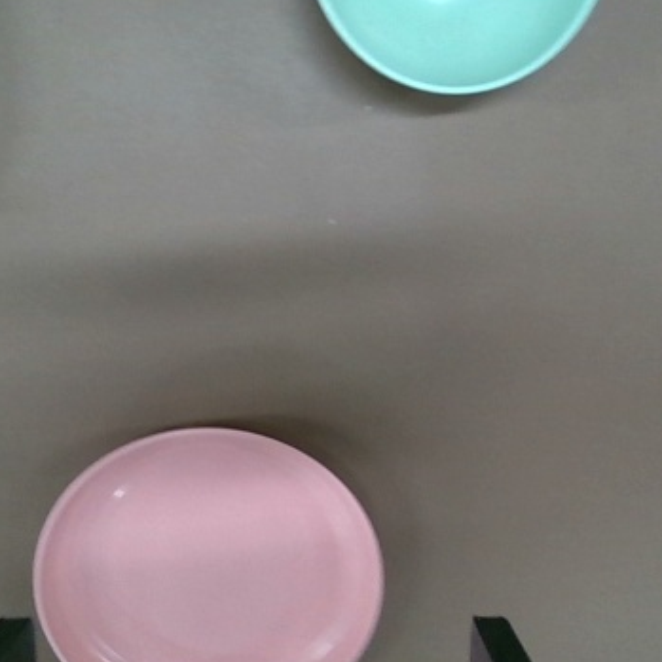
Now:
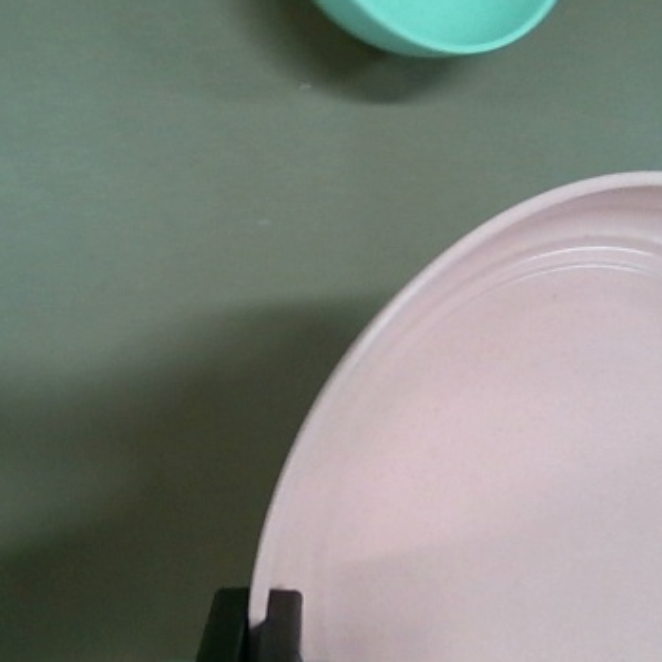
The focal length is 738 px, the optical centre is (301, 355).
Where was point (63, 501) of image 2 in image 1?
[179, 419]
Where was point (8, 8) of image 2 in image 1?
[134, 76]
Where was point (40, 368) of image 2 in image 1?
[162, 329]
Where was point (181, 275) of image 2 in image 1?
[262, 264]
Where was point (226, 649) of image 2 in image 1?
on the gripper
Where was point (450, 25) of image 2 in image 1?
[492, 48]
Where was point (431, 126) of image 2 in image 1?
[490, 128]
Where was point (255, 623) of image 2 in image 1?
on the gripper
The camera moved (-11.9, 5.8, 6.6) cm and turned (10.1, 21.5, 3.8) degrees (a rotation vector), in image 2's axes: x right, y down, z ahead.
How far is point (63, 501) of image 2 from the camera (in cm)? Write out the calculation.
Match in image 1: (179, 419)
Lens distortion: small
With the camera's turn undone = (179, 419) rotated by (-10.1, -21.5, -3.8) degrees = (-141, 596)
Shift in x = -141 - 63 = -204 px
Pixels from centre = -141 - 301 = -442 px
Depth = (focal length * move right - pixels from centre * move ahead) / shift = (738 * (-11.9) - (-442) * 6.6) / (-204) = (-8782.2 - (-2917.2)) / (-204) = -5865 / (-204) = 28.8 cm
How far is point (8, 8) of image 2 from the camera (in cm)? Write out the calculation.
Match in image 1: (134, 76)
Lens distortion: small
With the camera's turn undone = (134, 76) rotated by (-10.1, -21.5, -3.8) degrees = (-200, 205)
Shift in x = -200 - 8 = -208 px
Pixels from centre = -200 - 301 = -501 px
Depth = (focal length * move right - pixels from centre * move ahead) / shift = (738 * (-11.9) - (-501) * 6.6) / (-208) = (-8782.2 - (-3306.6)) / (-208) = -5475.6 / (-208) = 26.3 cm
